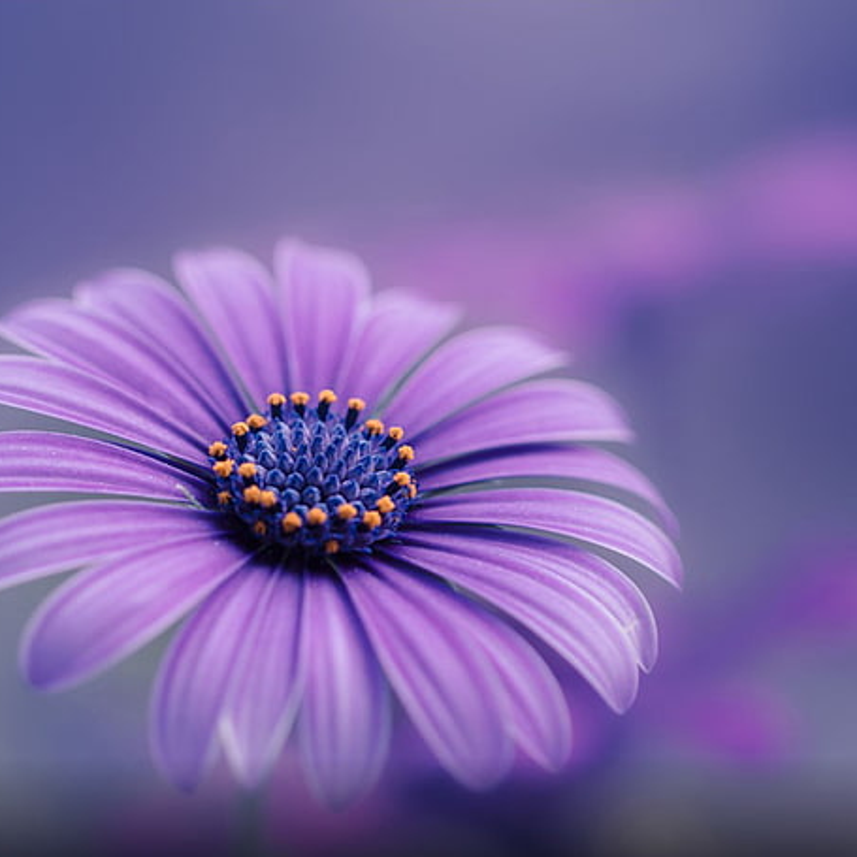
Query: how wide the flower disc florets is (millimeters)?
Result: 17 millimeters
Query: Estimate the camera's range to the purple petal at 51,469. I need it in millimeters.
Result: 148 millimeters
